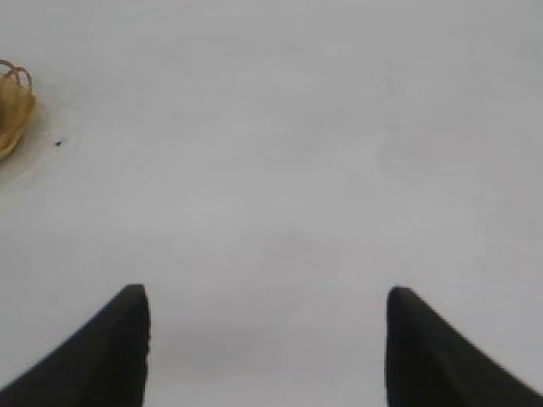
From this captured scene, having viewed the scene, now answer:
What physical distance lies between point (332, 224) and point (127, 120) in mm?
191

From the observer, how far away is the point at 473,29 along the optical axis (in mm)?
537

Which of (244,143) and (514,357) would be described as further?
(244,143)

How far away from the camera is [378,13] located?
555mm

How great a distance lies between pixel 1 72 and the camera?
499mm

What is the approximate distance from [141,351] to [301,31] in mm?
470

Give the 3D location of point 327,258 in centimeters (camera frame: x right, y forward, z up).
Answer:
(3.7, 38.8, -3.6)

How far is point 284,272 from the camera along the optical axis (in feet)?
1.256

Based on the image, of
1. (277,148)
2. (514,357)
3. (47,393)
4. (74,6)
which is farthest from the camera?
(74,6)

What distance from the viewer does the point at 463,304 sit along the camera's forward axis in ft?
1.203

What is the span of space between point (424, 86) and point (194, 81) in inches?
7.70

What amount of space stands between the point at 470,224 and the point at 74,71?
352 millimetres

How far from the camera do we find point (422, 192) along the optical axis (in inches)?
16.60

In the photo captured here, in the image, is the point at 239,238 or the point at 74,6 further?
the point at 74,6

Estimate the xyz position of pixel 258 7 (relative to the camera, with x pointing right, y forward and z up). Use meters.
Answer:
(-0.012, 0.564, 0.191)

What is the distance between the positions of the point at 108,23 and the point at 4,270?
0.887ft

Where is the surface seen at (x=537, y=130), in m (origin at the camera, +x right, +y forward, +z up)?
(0.207, 0.458, 0.057)

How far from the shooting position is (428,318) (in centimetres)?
10.6

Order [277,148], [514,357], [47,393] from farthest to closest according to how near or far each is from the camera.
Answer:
[277,148], [514,357], [47,393]

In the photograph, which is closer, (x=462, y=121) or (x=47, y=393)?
(x=47, y=393)

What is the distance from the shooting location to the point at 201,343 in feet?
1.162

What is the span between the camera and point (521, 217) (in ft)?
1.335

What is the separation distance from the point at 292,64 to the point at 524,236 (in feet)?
0.781
